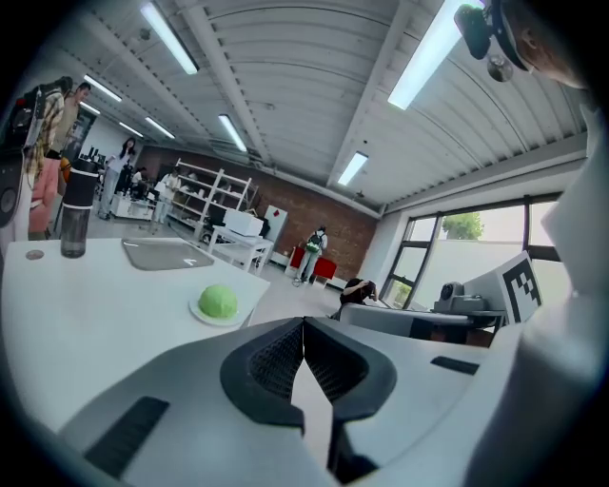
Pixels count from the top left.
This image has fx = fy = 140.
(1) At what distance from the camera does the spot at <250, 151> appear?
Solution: 12 ft.
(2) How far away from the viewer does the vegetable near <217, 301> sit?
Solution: 1 ft.
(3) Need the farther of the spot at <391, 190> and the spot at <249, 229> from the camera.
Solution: The spot at <391, 190>.
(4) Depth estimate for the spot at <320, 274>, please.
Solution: 12 ft.
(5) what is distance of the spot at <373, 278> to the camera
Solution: 11 ft.
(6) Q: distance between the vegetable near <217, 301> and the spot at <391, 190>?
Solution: 13 ft.
